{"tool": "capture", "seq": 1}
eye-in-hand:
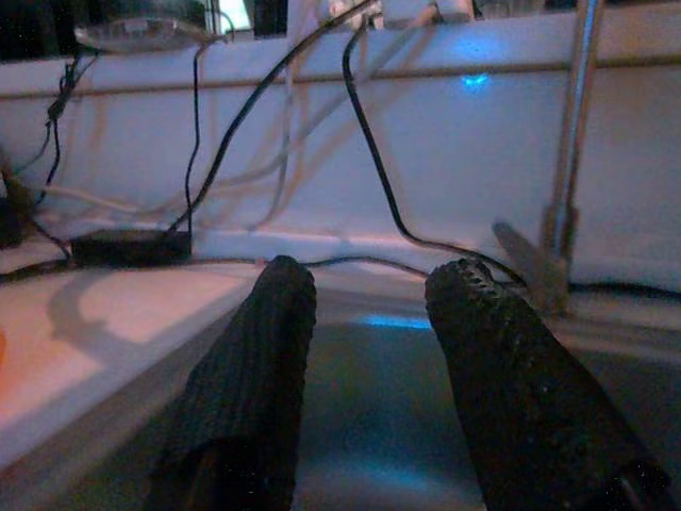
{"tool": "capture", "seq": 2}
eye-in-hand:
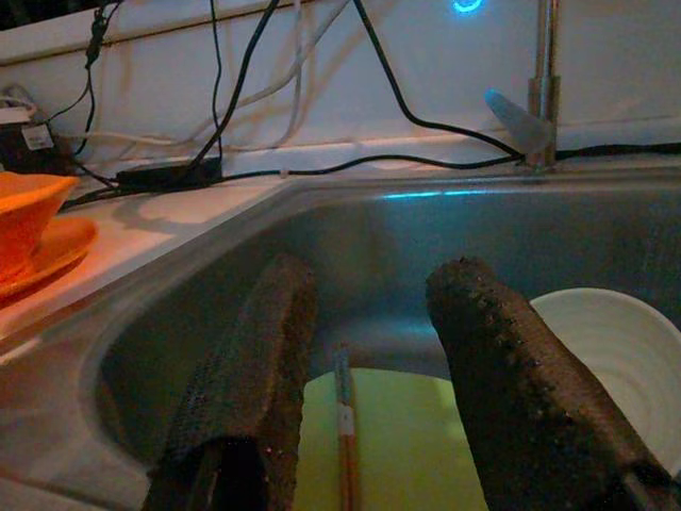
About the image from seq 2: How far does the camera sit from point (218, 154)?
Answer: Approximately 59.9 cm
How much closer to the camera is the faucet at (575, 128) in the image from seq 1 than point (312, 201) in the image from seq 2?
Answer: 12.7 cm
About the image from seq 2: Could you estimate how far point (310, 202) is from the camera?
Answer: Approximately 45.7 cm
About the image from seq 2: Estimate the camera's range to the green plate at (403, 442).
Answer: Approximately 33.2 cm
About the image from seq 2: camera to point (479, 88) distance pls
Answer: Approximately 46.7 cm
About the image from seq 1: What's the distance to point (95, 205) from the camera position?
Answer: Approximately 58.7 cm
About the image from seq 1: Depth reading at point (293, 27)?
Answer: Approximately 47.3 cm
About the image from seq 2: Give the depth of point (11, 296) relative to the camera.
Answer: Approximately 28.4 cm
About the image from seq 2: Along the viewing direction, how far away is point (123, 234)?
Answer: Approximately 41.1 cm
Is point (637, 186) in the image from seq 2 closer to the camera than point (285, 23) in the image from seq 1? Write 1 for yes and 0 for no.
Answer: 1
